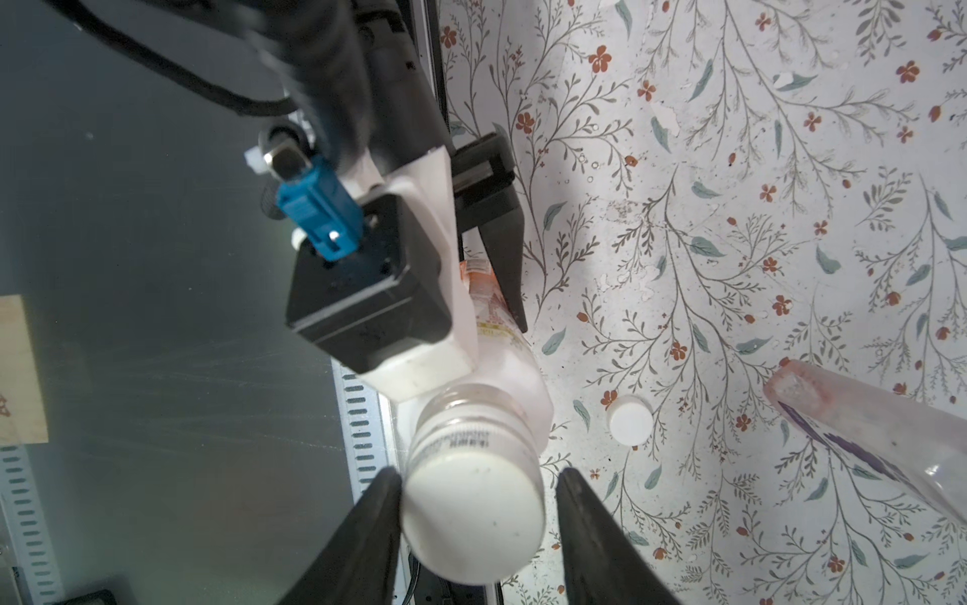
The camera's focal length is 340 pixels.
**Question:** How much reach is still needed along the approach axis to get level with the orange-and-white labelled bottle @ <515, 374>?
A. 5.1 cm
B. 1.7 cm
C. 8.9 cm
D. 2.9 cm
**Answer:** D

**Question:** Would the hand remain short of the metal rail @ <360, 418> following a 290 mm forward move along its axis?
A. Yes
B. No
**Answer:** B

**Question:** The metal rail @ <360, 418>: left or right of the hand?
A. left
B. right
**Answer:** A

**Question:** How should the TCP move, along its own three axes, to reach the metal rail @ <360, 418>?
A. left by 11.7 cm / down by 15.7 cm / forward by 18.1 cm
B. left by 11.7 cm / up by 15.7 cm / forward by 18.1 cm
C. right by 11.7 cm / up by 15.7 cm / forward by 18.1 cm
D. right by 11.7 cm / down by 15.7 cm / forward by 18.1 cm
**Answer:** A

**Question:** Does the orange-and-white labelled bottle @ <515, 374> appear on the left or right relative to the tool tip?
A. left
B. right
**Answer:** B

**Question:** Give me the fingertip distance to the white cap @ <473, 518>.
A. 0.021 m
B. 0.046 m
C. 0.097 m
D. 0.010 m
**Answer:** D

